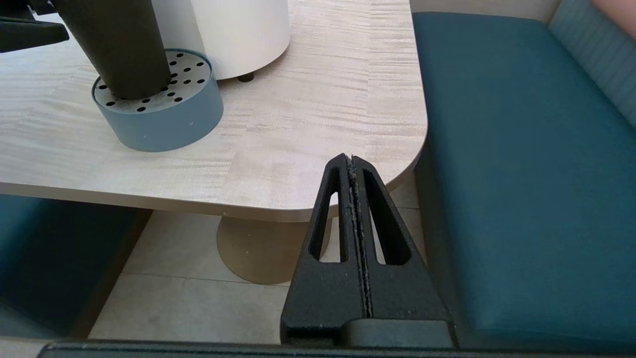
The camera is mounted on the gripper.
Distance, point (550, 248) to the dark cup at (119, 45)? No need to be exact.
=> 0.66 metres.
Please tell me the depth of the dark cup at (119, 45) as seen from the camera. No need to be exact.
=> 0.27 metres.
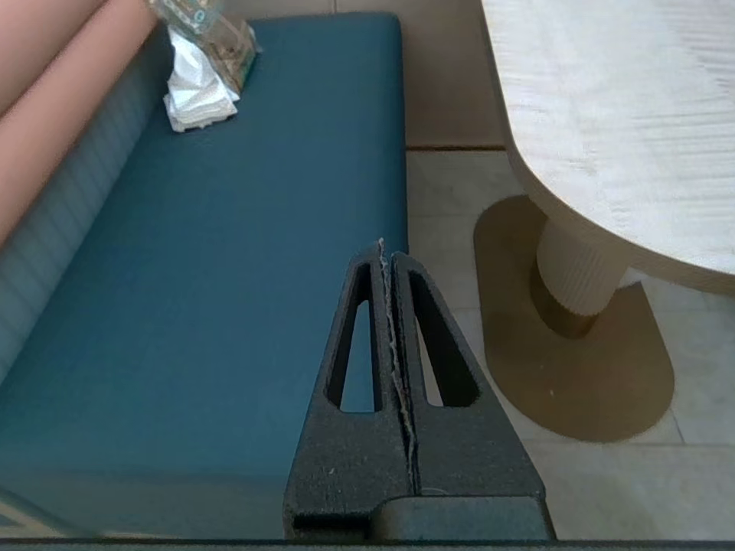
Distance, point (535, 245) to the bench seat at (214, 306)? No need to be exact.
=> 0.91 metres.
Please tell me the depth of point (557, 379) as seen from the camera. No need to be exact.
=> 1.08 metres.
